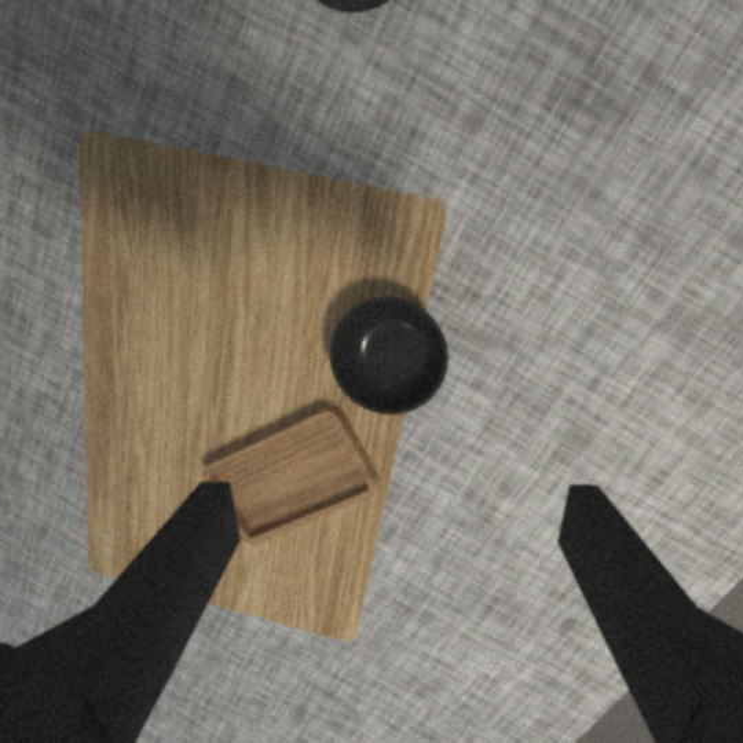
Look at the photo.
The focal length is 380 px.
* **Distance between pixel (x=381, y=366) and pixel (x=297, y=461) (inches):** 4.1
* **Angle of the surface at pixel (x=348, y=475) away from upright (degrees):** 90
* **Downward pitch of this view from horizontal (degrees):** 72
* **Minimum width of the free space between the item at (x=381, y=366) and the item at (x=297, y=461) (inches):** 0.9
